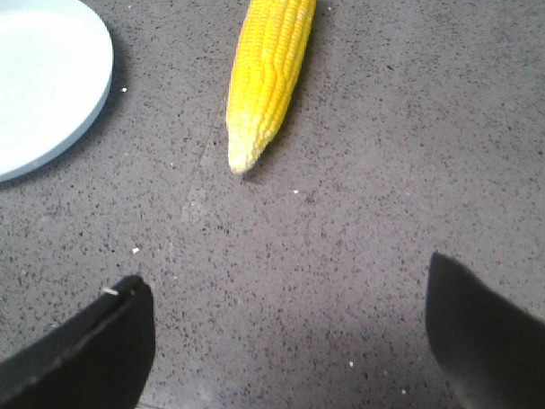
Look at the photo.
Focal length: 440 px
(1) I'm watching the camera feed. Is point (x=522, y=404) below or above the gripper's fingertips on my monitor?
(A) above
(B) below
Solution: (B) below
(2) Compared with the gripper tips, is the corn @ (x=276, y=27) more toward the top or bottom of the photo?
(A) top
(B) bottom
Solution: (A) top
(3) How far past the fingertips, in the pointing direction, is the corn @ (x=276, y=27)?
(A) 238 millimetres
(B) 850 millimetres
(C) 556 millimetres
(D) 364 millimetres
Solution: (A) 238 millimetres
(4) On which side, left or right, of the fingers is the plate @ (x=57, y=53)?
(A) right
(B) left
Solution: (B) left
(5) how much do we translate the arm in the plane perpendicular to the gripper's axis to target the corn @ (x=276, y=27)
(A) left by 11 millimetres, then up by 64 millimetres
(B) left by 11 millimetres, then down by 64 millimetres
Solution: (A) left by 11 millimetres, then up by 64 millimetres
